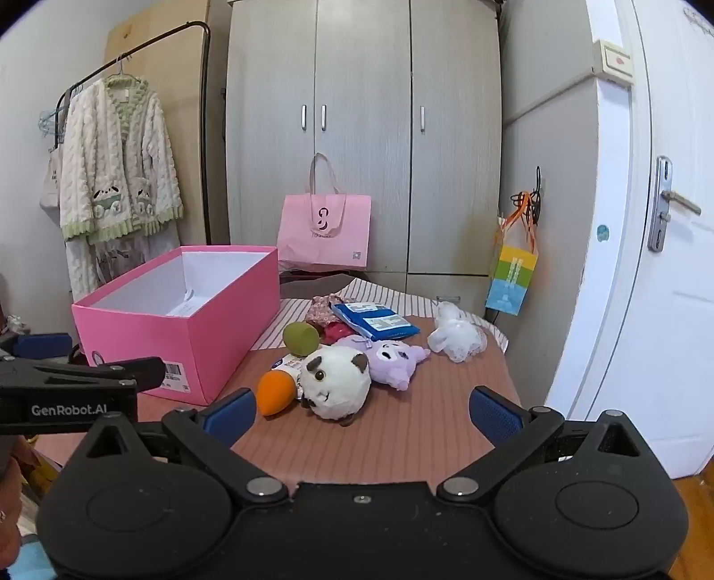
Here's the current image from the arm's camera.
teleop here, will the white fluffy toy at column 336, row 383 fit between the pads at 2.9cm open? No.
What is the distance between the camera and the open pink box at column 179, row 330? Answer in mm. The open pink box at column 179, row 330 sits about 291mm away.
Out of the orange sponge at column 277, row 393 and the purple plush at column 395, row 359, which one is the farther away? the purple plush
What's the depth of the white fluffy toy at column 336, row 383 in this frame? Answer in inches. It's 11.9in away.
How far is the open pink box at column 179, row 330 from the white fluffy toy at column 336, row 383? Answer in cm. 16.2cm
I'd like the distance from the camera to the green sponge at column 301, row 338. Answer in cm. About 39.3cm from the camera.
